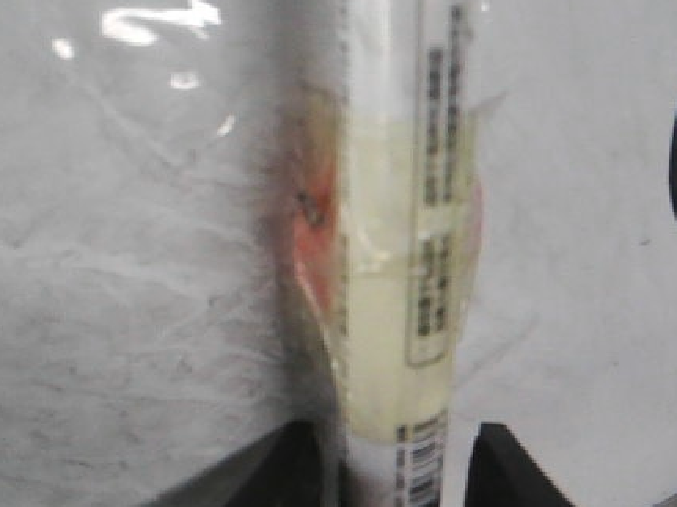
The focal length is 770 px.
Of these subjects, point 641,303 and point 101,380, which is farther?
point 641,303

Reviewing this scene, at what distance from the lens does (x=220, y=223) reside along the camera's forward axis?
10.9 cm

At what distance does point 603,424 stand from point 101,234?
11.2cm

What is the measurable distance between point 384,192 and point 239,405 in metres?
0.053

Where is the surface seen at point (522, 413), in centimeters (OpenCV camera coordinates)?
(3.6, 3.1, 15.0)

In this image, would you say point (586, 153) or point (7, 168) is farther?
point (586, 153)

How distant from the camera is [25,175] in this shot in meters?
0.097

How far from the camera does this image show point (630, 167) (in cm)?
14.0

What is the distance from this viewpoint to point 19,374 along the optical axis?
0.105 metres

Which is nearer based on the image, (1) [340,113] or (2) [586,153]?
(1) [340,113]

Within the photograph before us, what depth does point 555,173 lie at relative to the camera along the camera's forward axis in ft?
0.435

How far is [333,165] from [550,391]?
0.260 feet

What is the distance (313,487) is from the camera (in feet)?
0.330

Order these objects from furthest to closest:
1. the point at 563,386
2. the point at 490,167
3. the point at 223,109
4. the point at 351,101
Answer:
the point at 563,386 > the point at 490,167 > the point at 223,109 > the point at 351,101

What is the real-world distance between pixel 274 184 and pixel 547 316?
2.49 inches

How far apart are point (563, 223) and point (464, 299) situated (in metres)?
0.024

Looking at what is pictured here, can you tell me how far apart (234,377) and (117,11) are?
54 millimetres

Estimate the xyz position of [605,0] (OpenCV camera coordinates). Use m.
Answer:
(0.044, -0.041, 0.125)

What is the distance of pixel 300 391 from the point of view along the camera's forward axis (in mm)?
125

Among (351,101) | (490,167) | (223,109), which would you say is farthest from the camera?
(490,167)

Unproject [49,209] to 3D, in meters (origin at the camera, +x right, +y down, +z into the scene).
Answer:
(-0.036, -0.005, 0.100)

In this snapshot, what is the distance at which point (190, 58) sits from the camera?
100 millimetres

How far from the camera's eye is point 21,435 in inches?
4.26
